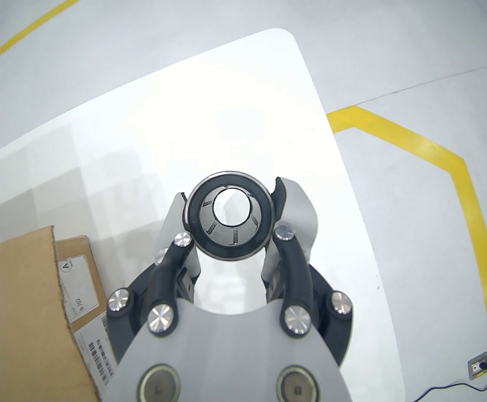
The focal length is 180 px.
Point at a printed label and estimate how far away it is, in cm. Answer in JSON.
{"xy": [77, 282], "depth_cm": 22.4}
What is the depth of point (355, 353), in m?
0.221
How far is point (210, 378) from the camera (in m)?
0.044
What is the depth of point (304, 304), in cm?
6.1
